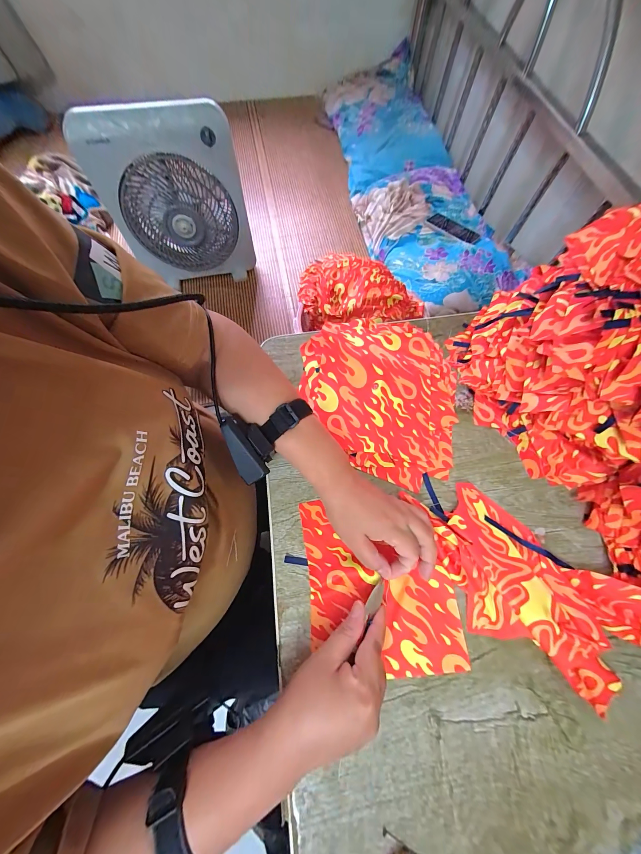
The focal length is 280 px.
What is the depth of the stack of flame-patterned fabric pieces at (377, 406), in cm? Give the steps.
Endpoints: (405, 322), (405, 490)
True span ≈ 22.2 cm
Span in pixels = 490 - 322 = 168 px
Depth = focal length * true span / span in pixels = 280 * 22.2 / 168 = 37.0 cm
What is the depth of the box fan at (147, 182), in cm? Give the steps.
Endpoints: (68, 151), (234, 151)
True span ≈ 42.1 cm
Span in pixels = 234 - 68 = 166 px
Depth = focal length * true span / span in pixels = 280 * 42.1 / 166 = 71.0 cm
